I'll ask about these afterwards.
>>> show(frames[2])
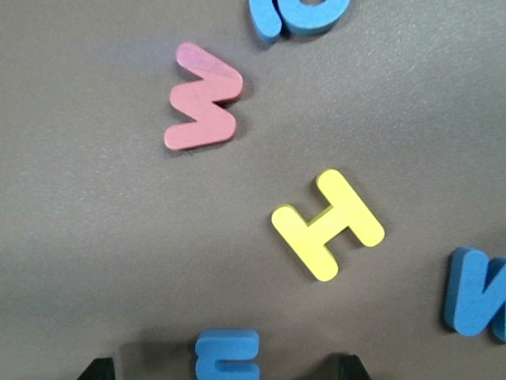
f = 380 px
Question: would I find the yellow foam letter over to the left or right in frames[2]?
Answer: right

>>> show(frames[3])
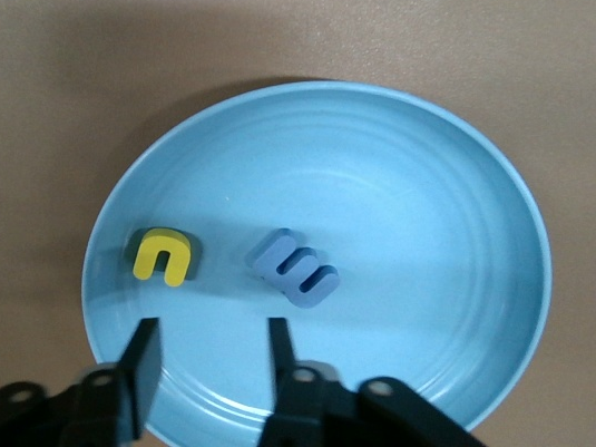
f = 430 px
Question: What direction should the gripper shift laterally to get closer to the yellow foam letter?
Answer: left

